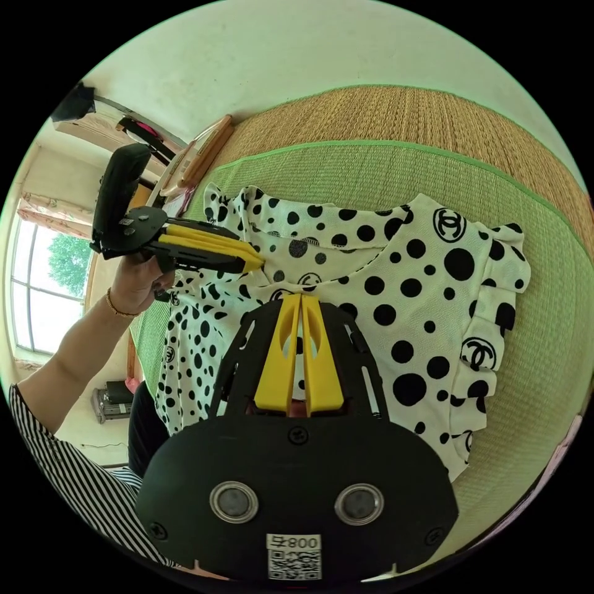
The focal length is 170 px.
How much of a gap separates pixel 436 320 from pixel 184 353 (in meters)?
0.389

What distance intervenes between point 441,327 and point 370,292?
73mm

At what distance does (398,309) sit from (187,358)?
348 millimetres

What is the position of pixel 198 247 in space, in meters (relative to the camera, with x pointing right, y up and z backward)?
(-0.103, 0.055, -0.154)

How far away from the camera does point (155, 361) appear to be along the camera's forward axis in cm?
39.4

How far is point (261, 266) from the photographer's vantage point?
0.681 feet

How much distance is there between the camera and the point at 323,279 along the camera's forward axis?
0.598 feet

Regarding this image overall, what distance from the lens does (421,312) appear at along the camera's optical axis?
0.130m

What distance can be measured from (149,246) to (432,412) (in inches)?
12.14

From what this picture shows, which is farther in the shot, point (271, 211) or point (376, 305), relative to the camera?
point (271, 211)

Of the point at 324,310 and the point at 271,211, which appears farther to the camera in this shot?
the point at 271,211

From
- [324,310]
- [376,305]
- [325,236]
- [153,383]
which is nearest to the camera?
[324,310]

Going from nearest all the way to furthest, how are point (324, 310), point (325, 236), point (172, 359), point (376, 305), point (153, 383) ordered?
1. point (324, 310)
2. point (376, 305)
3. point (325, 236)
4. point (172, 359)
5. point (153, 383)

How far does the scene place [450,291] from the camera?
0.388 ft

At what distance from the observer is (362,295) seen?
6.23 inches

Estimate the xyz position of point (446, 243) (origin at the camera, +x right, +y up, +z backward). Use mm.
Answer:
(137, 54, -121)

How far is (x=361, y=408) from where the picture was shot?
5.7 cm

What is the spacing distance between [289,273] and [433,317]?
0.513 ft

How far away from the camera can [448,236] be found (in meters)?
0.120

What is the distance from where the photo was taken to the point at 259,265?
199mm

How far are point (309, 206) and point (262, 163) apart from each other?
0.206 meters

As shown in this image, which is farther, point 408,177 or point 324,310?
point 408,177

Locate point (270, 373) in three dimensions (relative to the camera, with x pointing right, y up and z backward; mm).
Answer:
(-12, -31, -70)
